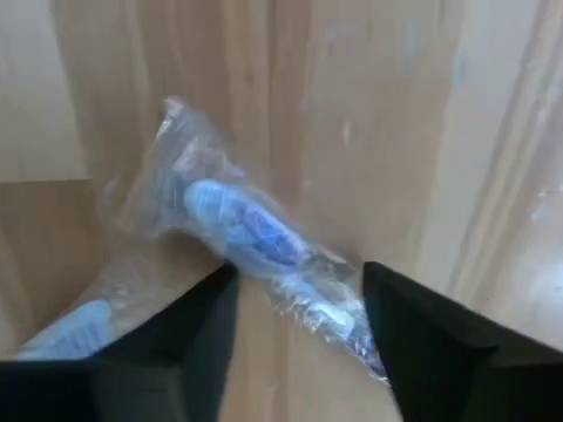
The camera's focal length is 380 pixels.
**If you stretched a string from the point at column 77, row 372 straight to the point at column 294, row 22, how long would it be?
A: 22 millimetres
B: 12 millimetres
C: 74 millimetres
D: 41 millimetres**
C

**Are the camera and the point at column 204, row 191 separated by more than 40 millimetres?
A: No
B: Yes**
B

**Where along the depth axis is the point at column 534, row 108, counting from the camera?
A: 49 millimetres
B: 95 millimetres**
B

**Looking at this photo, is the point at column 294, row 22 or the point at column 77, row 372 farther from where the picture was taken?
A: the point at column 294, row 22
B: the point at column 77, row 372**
A

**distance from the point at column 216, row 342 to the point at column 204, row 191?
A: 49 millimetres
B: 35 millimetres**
B

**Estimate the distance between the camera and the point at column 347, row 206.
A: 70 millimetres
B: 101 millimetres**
B

